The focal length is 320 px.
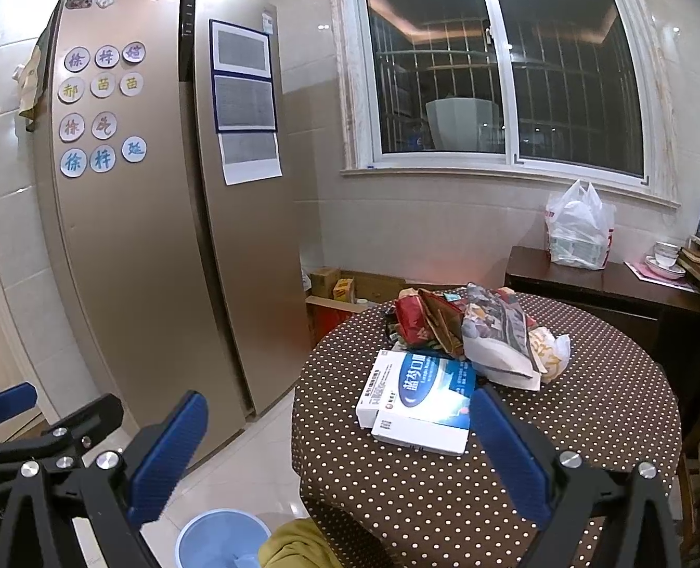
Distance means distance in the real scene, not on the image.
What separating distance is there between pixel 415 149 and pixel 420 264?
1.959ft

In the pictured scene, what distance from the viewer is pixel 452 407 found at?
30.0 centimetres

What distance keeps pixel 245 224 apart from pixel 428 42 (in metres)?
1.285

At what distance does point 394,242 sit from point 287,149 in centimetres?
67.8

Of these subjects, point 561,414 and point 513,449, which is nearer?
point 513,449

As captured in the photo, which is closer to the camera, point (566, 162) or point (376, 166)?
point (566, 162)

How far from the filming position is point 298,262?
4.506 feet

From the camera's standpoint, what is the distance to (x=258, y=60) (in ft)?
3.186

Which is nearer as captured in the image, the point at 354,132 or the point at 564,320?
the point at 564,320

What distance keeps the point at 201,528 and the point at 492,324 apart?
0.793m

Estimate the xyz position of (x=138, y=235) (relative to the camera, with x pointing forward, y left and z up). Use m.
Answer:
(0.737, 0.579, 0.142)

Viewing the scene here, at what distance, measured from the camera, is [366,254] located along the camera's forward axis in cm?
166.1

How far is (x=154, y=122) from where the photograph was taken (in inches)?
27.58

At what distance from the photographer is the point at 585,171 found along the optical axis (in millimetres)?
1037

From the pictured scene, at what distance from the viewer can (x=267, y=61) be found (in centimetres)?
101.0

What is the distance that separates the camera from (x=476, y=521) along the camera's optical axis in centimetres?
19.4

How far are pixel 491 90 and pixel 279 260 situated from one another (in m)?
1.267

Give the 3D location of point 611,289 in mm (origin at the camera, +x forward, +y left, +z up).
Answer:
(754, -817, -1)

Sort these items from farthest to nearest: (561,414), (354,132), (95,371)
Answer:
1. (354,132)
2. (95,371)
3. (561,414)

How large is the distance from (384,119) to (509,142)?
2.166ft

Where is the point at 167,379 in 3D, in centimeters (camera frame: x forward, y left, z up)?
(86.0, 57.6, -29.6)

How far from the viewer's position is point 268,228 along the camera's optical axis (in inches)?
46.53

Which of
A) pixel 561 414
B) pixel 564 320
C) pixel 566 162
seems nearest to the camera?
pixel 561 414
